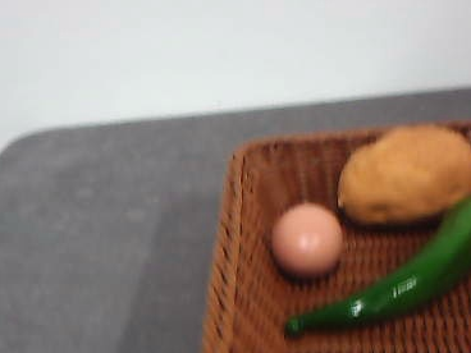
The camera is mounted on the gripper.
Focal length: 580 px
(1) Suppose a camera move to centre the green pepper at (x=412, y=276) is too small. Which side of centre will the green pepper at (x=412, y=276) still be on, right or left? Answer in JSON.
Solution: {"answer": "right"}
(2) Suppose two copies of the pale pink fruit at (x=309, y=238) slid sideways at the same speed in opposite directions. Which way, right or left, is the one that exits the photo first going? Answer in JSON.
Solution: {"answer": "right"}
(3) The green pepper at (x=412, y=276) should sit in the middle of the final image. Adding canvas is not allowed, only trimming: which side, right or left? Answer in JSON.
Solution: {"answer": "left"}
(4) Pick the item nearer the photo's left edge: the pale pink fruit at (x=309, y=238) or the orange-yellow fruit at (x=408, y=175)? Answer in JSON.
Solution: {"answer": "the pale pink fruit"}
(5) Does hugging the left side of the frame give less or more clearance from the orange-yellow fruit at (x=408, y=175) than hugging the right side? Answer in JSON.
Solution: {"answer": "more"}
